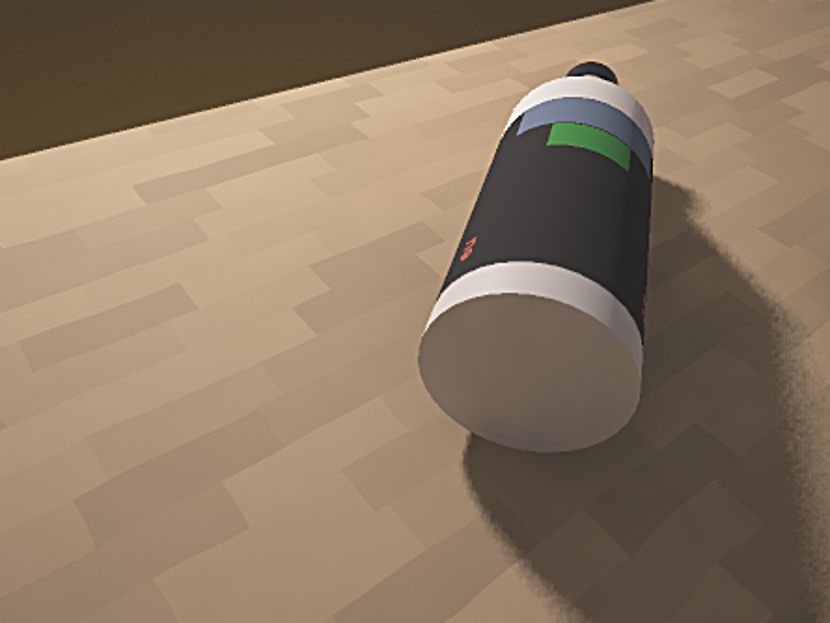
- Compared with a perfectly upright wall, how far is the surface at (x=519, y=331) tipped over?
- 0°
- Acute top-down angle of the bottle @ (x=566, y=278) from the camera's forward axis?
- 11°
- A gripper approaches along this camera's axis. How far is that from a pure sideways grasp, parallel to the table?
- 43°
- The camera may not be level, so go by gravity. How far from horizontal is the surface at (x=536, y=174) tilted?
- 23°
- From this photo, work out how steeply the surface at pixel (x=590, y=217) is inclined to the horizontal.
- 13°
